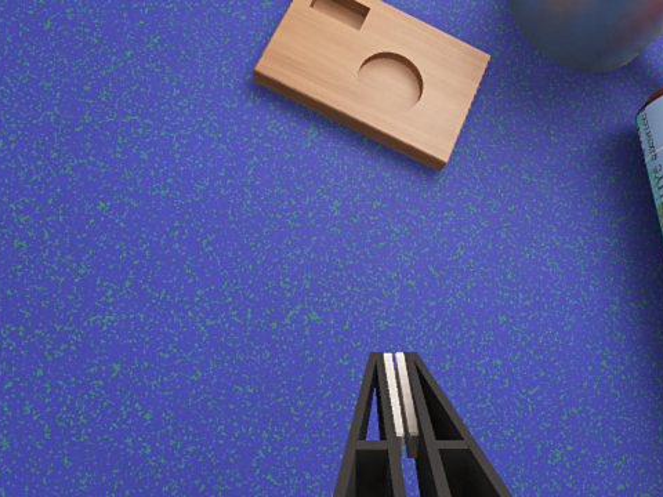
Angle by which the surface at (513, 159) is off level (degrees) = 0 degrees
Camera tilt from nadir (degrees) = 14 degrees
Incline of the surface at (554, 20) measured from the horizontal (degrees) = 90 degrees
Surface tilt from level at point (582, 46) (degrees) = 90 degrees
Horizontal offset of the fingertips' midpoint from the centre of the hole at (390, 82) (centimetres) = 10 centimeters
